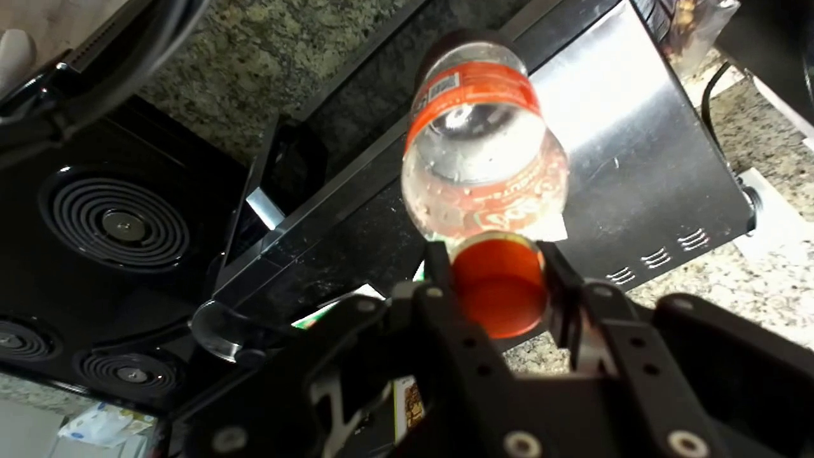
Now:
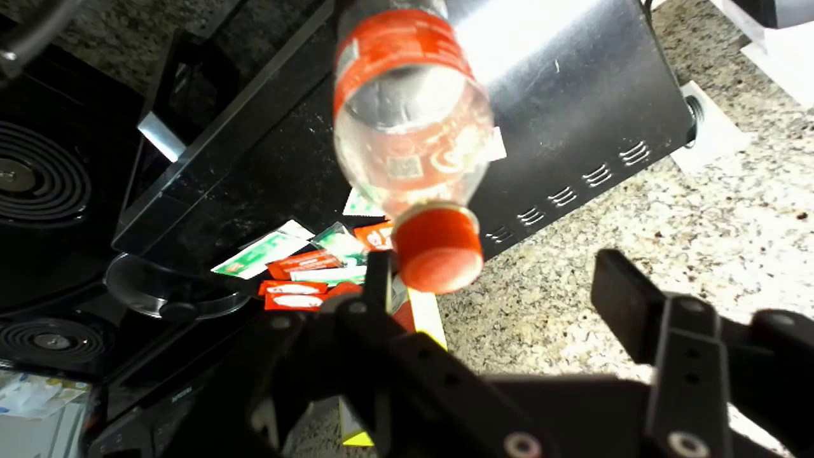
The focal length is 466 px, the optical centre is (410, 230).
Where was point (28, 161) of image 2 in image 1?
[142, 215]
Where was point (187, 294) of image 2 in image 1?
[259, 342]
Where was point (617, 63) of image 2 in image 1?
[674, 161]
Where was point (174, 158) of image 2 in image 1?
[272, 226]
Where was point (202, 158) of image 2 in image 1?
[298, 229]
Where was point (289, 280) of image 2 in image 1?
hidden
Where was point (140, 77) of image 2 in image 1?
[240, 149]
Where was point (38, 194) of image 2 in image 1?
[145, 244]
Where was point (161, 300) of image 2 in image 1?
[236, 345]
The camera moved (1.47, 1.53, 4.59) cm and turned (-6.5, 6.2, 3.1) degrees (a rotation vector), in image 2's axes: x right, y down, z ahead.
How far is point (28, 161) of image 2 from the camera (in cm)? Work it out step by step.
Same point in image 1: (142, 215)
Lens distortion: small
Without the rotation = (142, 215) rotated by (6.5, -6.2, -3.1) degrees = (65, 176)
Disparity in x = 65 - 28 = 37 px
Pixels from centre = 65 - 410 = -345 px
Depth = (focal length * move right - pixels from centre * move ahead) / disparity = (466 * 1.47 - (-345) * 4.59) / 37 = (685.02 - (-1583.55)) / 37 = 2268.57 / 37 = 61.3 cm
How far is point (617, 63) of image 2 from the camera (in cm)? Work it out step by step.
Same point in image 1: (674, 161)
Lens distortion: small
Without the rotation = (674, 161) rotated by (6.5, -6.2, -3.1) degrees = (611, 98)
Disparity in y = 98 - 63 = 35 px
Pixels from centre = 98 - 230 = -132 px
Depth = (focal length * move down - pixels from centre * move ahead) / disparity = (466 * 1.53 - (-132) * 4.59) / 35 = (712.98 - (-605.88)) / 35 = 1318.86 / 35 = 37.7 cm
